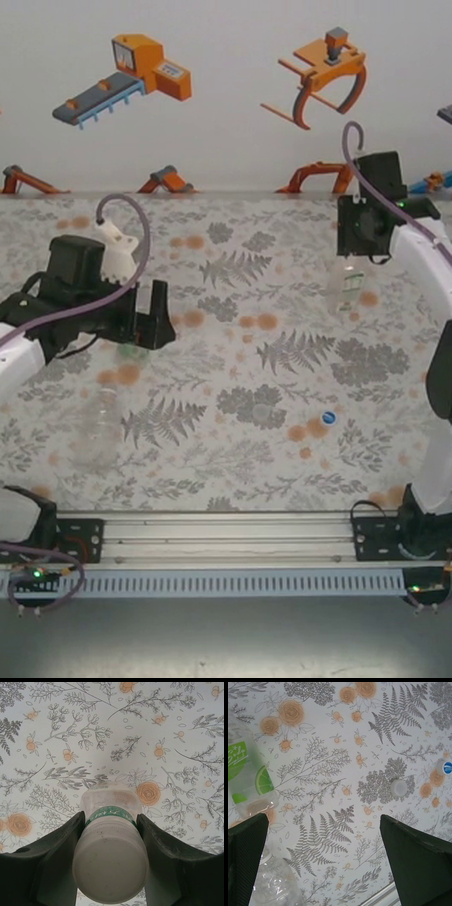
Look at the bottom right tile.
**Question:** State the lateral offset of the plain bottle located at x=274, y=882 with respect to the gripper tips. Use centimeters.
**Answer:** Left by 8.2cm.

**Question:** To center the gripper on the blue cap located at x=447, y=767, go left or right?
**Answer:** Right.

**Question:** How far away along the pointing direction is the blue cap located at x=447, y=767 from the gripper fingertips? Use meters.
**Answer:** 0.207m.

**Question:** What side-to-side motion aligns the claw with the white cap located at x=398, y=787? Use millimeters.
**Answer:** Right by 145mm.

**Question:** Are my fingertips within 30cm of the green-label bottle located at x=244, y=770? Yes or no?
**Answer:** Yes.

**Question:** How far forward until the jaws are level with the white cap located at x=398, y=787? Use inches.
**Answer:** 6.1in.

